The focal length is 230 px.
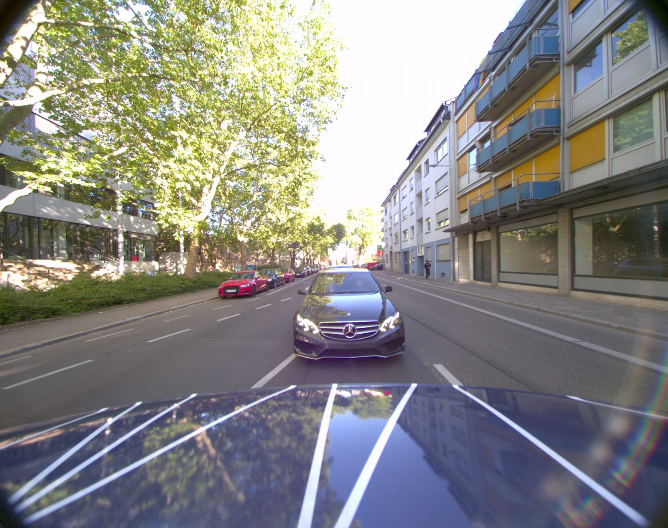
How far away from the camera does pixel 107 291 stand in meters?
9.72

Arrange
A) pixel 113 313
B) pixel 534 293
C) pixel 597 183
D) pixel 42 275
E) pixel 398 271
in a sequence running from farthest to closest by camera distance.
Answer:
pixel 398 271 > pixel 42 275 > pixel 534 293 > pixel 113 313 > pixel 597 183

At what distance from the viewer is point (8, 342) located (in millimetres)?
5642

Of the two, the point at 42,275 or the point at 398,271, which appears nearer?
the point at 42,275

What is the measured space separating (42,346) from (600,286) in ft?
52.4

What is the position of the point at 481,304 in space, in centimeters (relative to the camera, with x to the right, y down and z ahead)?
(600, 154, 964)

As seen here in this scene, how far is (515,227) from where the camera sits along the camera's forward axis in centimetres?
1162

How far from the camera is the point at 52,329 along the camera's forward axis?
6739mm

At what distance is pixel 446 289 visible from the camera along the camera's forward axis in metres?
14.4

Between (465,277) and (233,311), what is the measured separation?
50.5ft

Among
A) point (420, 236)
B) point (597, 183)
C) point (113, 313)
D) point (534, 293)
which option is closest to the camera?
point (597, 183)

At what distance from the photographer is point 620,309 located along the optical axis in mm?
7216

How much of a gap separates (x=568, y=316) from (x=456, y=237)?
1110 centimetres

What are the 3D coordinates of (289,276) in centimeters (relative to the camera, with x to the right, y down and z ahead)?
(-437, 94, 2219)

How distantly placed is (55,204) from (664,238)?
42.5 m

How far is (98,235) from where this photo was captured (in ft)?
84.0

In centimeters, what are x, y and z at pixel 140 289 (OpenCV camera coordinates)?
(-900, 104, 1083)

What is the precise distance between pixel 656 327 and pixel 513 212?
5.69 m

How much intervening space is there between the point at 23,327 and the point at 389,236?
39128 millimetres

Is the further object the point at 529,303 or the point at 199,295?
the point at 199,295

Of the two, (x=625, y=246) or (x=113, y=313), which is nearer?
(x=113, y=313)

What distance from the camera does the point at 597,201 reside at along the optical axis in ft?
25.4

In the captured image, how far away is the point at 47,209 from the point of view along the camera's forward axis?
17.4 metres
